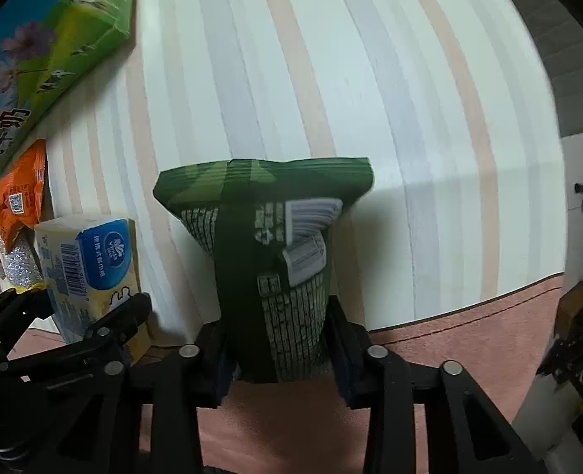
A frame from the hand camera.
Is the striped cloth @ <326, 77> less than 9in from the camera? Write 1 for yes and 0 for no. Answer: 1
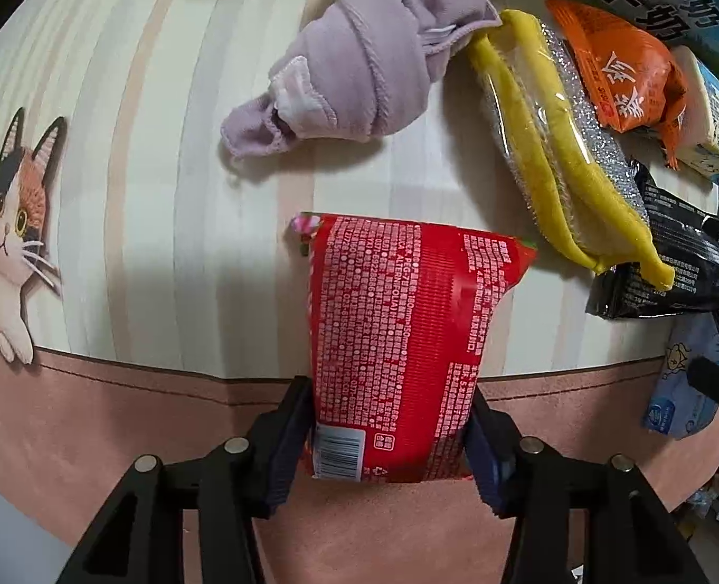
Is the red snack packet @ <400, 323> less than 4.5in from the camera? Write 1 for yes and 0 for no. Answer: 1
